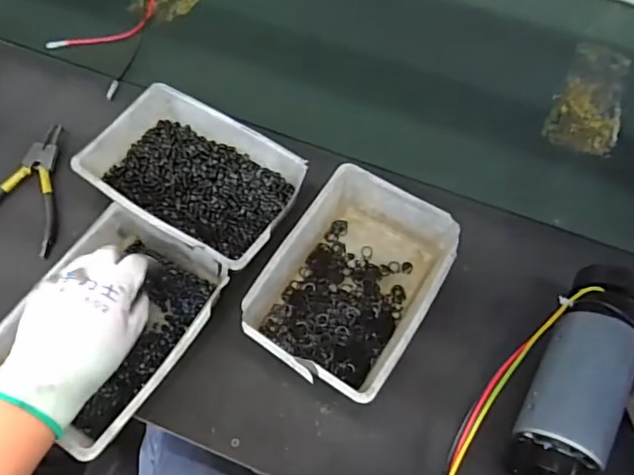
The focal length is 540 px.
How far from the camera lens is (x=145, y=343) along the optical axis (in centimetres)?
50.1

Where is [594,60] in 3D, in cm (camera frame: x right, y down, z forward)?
(36.3, -22.7, 75.1)

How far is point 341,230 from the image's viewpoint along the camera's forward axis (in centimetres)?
57.9

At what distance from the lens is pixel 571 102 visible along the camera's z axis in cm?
72.8

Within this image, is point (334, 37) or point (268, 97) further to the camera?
point (334, 37)

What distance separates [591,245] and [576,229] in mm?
25

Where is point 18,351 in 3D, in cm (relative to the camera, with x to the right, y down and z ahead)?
(-22.5, 8.7, 39.3)

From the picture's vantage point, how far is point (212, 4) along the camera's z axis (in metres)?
0.79

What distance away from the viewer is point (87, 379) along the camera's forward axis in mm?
391

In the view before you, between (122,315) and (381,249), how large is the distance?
0.27m

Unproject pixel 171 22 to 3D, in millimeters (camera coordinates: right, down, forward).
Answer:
(-195, -282, 753)

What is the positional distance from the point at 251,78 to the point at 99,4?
0.23m

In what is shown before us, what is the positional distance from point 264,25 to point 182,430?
0.56m

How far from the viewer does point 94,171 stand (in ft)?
1.84

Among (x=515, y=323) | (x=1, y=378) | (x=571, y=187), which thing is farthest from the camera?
(x=571, y=187)

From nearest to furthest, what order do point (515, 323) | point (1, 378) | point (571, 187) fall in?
point (1, 378) < point (515, 323) < point (571, 187)

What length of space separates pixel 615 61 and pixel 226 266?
596 mm

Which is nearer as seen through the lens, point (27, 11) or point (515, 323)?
point (515, 323)

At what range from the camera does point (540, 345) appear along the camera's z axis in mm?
488

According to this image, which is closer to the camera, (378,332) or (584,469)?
(584,469)

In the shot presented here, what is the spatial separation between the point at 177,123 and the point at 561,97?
1.591ft

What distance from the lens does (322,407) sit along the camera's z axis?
0.48m

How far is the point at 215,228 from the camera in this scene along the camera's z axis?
22.10 inches
